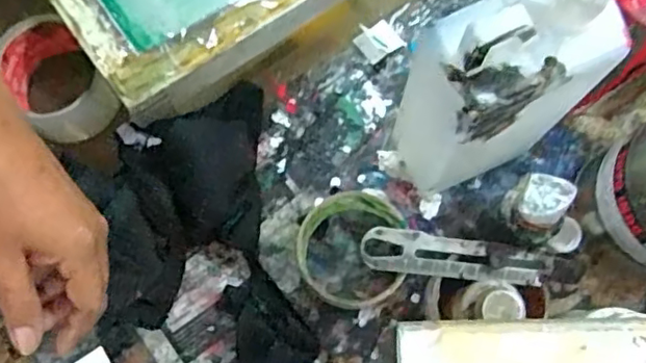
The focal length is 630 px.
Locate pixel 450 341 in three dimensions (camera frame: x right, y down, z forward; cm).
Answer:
(6.7, 8.3, 32.3)

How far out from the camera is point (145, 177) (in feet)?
1.690

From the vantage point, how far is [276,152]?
0.533m

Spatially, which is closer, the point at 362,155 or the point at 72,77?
the point at 362,155

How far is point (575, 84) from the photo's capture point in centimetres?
37.9

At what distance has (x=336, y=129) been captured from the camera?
1.760 feet

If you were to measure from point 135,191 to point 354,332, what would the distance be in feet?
0.686

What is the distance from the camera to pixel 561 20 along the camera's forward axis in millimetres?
306

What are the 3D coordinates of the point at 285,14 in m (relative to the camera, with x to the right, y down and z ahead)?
(-0.028, -0.126, 0.486)

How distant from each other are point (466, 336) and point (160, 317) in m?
0.267

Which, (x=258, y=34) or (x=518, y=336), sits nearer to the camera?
(x=518, y=336)

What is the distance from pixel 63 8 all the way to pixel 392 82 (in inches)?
10.44

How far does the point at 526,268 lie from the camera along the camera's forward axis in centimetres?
43.8

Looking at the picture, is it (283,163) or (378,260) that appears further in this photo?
(283,163)

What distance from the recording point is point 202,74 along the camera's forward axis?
482mm

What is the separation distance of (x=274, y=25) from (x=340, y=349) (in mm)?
255

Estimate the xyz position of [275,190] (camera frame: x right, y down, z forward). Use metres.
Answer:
(-0.040, 0.008, 0.526)

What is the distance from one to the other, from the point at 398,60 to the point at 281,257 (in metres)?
0.197

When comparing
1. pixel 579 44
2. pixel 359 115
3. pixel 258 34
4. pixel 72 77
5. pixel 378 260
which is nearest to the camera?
pixel 579 44

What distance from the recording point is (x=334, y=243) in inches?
19.39

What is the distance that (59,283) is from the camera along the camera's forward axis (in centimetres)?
44.3

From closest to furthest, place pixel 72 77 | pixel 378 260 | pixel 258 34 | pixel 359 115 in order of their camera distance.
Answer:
1. pixel 378 260
2. pixel 258 34
3. pixel 359 115
4. pixel 72 77

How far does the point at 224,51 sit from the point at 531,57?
0.241 metres
